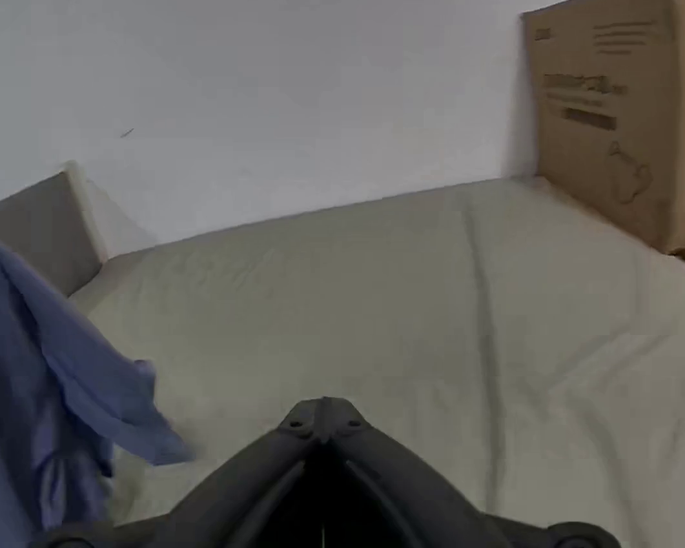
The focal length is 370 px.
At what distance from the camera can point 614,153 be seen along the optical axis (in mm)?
625

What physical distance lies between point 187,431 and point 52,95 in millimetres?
1225

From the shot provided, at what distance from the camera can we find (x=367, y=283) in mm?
655

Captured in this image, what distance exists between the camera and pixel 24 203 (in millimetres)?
778

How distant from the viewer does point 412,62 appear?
902 mm

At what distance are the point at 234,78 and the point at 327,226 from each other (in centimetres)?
50.8

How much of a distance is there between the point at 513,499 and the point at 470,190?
2.807ft

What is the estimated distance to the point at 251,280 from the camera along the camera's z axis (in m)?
0.759

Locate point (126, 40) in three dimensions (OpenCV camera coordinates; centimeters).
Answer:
(-64.9, -70.6, 83.2)

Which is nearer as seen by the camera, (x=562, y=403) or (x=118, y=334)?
(x=562, y=403)

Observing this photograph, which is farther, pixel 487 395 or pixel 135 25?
pixel 135 25

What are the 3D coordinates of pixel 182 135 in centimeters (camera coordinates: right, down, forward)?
(-48.4, -41.9, 99.0)

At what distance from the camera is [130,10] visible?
787 mm

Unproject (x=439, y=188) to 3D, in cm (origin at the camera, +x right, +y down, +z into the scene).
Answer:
(28.9, -24.9, 104.6)

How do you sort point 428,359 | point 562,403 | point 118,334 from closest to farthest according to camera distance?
point 562,403, point 428,359, point 118,334

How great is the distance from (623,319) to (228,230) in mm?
1025

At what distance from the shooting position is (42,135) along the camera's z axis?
952 mm

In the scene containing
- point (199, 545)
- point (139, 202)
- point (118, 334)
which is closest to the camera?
point (199, 545)

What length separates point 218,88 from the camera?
3.045 ft

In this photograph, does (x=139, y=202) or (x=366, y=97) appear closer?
(x=366, y=97)

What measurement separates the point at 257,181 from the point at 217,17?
50.8 centimetres

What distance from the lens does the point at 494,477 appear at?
0.969ft

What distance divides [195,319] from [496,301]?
529mm
